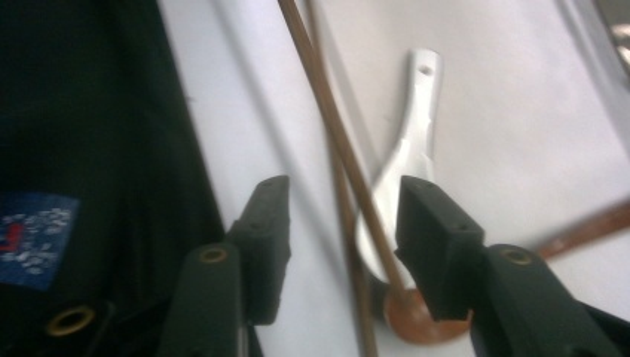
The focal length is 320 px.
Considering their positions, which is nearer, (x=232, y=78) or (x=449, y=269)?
(x=449, y=269)

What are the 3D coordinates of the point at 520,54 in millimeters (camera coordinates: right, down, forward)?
(129, -78, 200)

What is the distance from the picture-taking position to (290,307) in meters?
0.163

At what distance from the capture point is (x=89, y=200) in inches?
7.16

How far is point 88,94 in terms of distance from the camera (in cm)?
18.6

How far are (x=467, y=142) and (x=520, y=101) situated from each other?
4.5cm

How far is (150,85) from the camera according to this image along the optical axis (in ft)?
0.656

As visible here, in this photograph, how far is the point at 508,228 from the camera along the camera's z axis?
0.597 feet

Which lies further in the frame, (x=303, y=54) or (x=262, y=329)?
(x=303, y=54)

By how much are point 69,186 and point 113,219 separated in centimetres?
2.9

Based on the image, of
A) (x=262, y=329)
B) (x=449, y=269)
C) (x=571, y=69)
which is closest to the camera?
(x=449, y=269)

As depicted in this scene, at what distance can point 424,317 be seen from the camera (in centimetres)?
14.8

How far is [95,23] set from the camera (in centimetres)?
19.8

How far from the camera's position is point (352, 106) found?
182 mm

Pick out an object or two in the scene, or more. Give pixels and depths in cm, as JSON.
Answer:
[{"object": "brown spoon bowl", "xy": [415, 327], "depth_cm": 14.8}, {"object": "white ceramic spoon", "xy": [406, 148], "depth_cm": 16.8}]

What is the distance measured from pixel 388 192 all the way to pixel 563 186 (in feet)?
0.368

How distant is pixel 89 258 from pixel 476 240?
19.9cm

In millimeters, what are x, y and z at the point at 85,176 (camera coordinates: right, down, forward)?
(-130, -2, 182)
